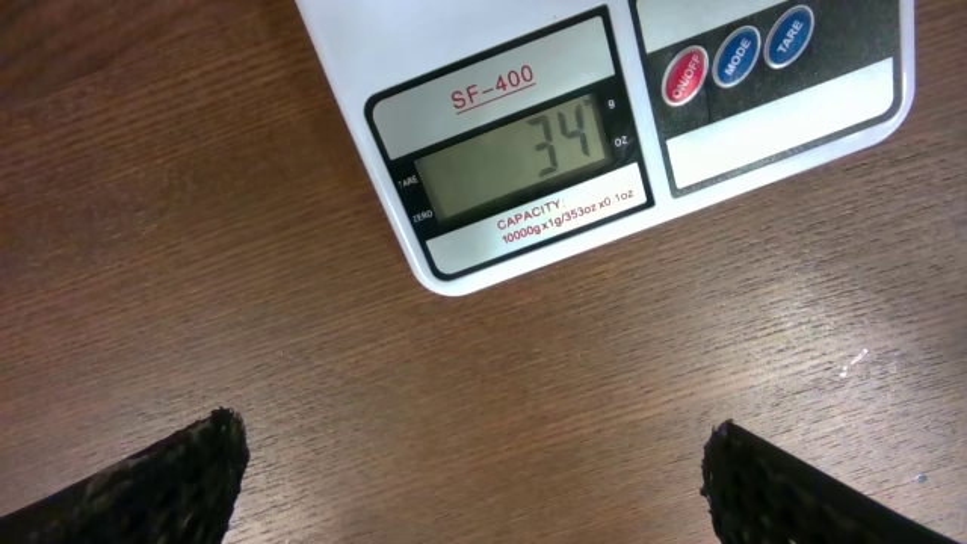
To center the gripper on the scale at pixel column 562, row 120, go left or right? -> Going by the photo, right.
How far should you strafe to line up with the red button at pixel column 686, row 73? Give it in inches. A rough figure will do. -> Just about 2 inches to the right.
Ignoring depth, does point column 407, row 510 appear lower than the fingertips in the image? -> Yes.
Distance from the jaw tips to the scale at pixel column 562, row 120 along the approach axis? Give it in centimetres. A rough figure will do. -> 7 centimetres.
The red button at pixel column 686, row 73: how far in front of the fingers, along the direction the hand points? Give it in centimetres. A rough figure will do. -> Estimated 7 centimetres.
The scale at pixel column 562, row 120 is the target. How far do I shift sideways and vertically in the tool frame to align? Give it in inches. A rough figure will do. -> It's 1 inch to the right and 2 inches up in the gripper's frame.
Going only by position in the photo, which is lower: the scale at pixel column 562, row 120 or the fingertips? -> In the photo, the fingertips appear lower than the scale at pixel column 562, row 120.
